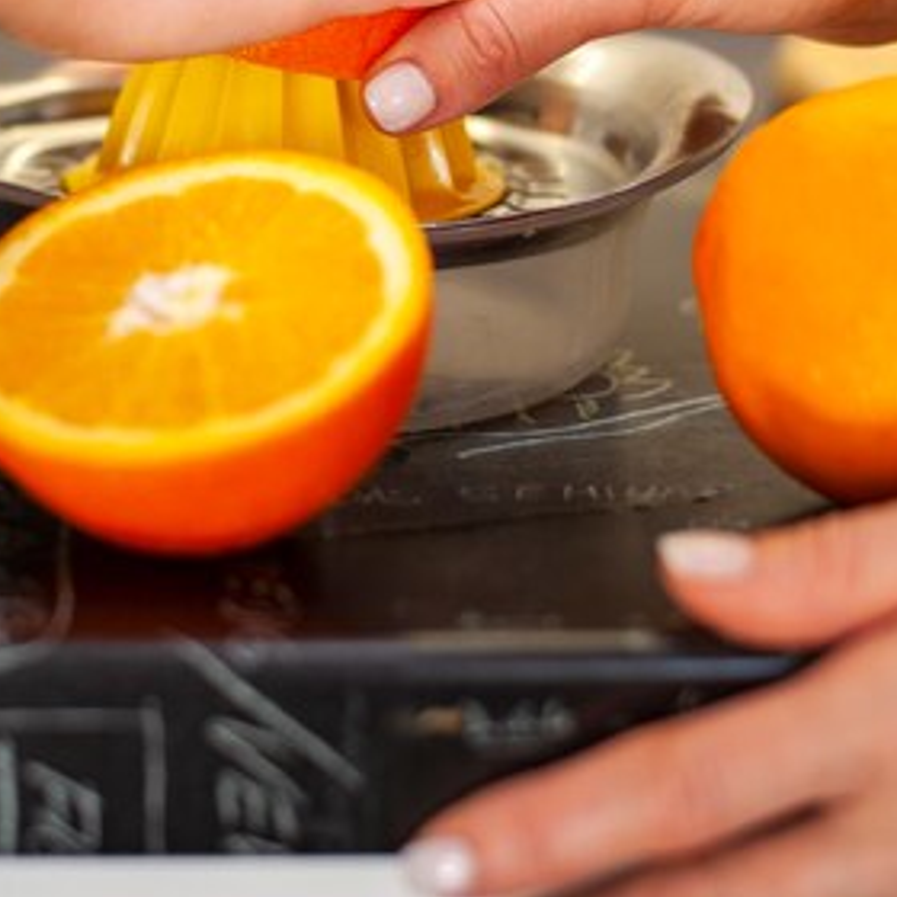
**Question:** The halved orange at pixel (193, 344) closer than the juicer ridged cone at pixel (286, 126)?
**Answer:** Yes

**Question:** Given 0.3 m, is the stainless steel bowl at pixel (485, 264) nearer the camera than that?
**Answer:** No

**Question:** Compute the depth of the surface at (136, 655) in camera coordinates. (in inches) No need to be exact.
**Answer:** 20 in

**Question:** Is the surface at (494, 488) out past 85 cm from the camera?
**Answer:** No

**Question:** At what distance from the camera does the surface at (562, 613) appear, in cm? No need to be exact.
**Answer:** 53 cm

